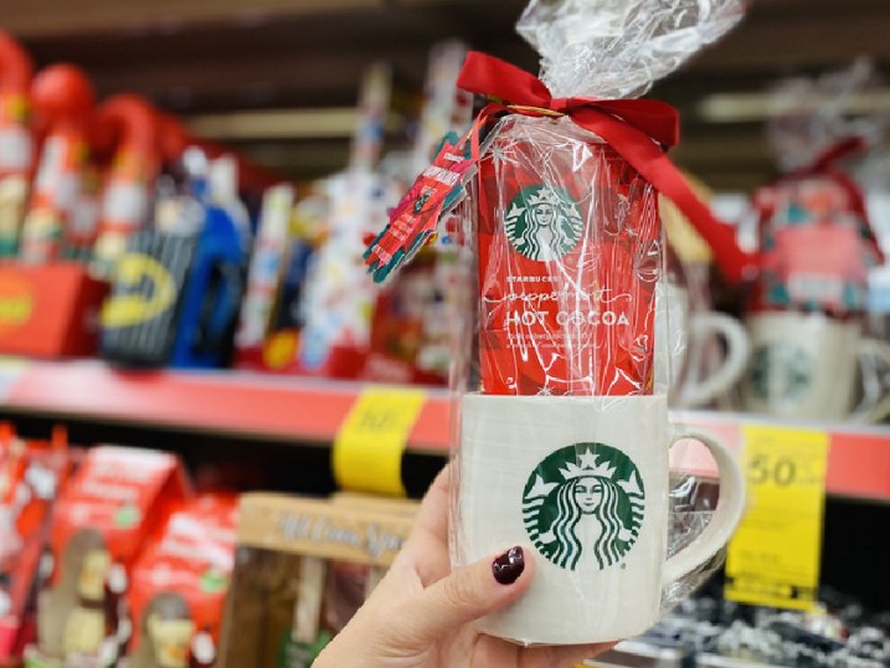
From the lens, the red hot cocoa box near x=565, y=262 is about 506 mm away.
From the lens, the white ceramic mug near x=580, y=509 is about 485 mm away.
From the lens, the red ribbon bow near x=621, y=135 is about 527 mm away.
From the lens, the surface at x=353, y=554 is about 713 mm away.
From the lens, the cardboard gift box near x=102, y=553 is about 849 mm away.
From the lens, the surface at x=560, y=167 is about 523 mm away.
